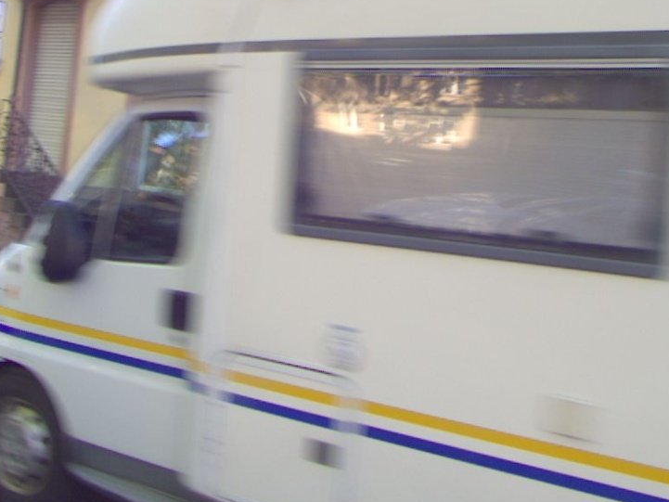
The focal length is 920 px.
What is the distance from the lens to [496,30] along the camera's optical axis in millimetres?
2845

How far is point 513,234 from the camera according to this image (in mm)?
2842

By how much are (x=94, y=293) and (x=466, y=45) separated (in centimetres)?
201

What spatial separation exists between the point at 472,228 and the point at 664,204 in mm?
570

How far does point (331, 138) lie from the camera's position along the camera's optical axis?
126 inches

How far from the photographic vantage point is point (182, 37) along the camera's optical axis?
3.52 metres

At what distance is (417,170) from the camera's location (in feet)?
9.97

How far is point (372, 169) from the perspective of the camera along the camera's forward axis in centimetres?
312

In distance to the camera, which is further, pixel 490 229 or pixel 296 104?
pixel 296 104

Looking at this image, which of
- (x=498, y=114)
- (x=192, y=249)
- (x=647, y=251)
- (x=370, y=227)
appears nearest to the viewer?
(x=647, y=251)

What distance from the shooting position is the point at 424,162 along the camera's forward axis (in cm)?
305

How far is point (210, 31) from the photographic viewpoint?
11.3 ft

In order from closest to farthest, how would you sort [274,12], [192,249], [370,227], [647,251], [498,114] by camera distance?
1. [647,251]
2. [498,114]
3. [370,227]
4. [274,12]
5. [192,249]

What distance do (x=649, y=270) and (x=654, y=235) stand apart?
10cm

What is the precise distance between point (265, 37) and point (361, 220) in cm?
73

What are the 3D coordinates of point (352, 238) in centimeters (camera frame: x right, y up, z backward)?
(6, 4, -309)

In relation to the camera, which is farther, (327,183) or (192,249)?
(192,249)

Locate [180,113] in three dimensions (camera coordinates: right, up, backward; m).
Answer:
(-0.64, 0.56, -3.81)

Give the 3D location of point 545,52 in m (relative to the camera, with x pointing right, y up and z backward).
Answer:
(0.62, 0.57, -2.71)

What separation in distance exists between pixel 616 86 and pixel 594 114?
0.40 ft

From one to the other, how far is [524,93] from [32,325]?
8.26 ft

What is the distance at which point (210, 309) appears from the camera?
11.3 feet

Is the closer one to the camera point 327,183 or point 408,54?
point 408,54
